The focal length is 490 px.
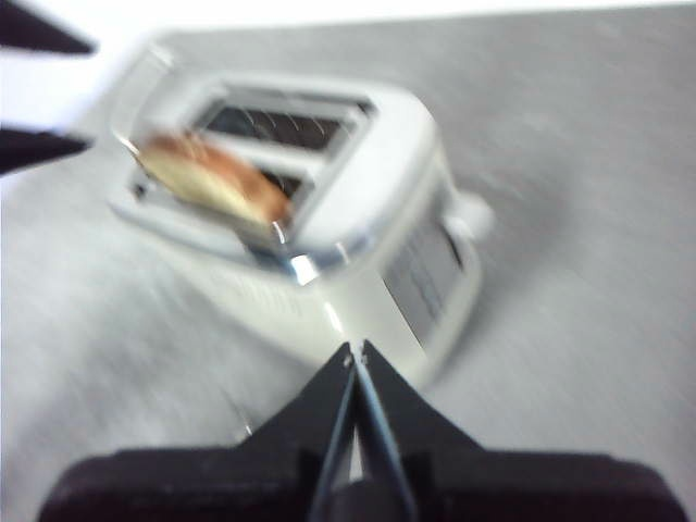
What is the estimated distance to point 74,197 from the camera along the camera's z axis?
2.481ft

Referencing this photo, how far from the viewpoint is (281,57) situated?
77.1cm

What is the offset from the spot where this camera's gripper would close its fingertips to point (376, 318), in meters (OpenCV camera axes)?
(0.011, 0.006, 0.174)

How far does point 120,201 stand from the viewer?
0.363 meters

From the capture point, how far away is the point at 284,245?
276 millimetres

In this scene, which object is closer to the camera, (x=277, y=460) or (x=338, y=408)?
(x=277, y=460)

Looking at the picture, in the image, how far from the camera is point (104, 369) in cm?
52.5

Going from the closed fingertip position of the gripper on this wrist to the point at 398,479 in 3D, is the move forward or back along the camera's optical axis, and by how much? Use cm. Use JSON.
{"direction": "back", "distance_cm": 4.7}

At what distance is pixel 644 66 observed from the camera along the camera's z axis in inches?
19.50

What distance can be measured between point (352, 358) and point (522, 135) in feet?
1.471

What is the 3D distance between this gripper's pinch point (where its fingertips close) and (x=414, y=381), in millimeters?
254

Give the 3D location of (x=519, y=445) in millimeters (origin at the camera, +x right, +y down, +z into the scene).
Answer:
(112, 129, 341)

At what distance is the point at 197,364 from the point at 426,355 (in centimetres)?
24.8

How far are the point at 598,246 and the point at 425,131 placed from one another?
0.205 meters

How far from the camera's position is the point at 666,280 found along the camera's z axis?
1.210ft

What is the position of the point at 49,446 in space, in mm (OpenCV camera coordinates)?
(-308, 188, 492)

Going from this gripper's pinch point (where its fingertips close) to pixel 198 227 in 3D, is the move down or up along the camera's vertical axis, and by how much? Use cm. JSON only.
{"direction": "up", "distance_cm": 5.0}

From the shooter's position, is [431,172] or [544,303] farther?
[544,303]

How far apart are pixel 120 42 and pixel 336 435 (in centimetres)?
108.3

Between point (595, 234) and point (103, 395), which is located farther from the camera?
point (103, 395)

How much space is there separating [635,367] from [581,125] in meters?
0.250

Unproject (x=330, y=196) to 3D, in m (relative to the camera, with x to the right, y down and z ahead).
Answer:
(-0.015, -0.037, 0.284)

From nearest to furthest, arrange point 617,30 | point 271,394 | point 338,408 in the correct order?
point 338,408, point 271,394, point 617,30

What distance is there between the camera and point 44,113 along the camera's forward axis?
912 millimetres

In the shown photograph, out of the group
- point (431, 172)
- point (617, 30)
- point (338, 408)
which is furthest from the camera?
point (617, 30)

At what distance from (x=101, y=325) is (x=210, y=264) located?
32.9cm

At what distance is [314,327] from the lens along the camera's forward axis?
0.317m
